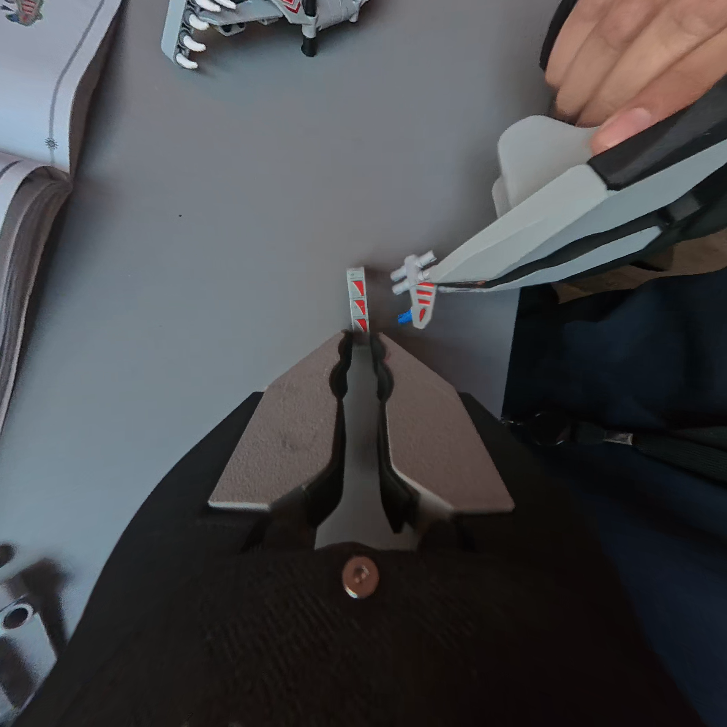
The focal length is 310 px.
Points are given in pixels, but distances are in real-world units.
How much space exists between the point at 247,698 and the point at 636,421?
0.234m

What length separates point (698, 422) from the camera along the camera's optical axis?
0.172m

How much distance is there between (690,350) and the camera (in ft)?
0.593

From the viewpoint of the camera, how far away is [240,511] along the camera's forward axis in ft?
0.208

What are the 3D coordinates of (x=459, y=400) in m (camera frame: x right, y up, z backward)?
(0.029, -0.011, -0.092)

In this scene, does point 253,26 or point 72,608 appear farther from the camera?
point 253,26

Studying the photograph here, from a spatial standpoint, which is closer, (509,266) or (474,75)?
(509,266)

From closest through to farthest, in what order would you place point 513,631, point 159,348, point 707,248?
point 513,631, point 159,348, point 707,248

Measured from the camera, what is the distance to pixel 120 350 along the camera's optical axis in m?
0.128

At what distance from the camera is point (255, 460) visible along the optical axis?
7.4 cm

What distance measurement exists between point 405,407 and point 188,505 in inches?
2.27

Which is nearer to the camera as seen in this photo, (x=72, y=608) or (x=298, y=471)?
(x=298, y=471)

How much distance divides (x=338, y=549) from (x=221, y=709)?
0.372 ft

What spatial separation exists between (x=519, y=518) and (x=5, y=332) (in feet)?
0.572

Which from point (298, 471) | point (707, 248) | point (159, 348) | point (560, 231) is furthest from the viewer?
point (707, 248)

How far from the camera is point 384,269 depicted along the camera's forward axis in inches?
6.50

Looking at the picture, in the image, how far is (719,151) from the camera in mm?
94

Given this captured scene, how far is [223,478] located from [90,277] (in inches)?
4.65

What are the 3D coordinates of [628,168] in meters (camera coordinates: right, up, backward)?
(0.082, 0.060, -0.095)

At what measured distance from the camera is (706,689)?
0.419ft

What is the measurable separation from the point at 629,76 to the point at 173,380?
21.3 centimetres

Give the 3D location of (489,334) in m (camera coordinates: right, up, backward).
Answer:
(0.074, 0.017, -0.179)

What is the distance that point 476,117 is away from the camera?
194mm
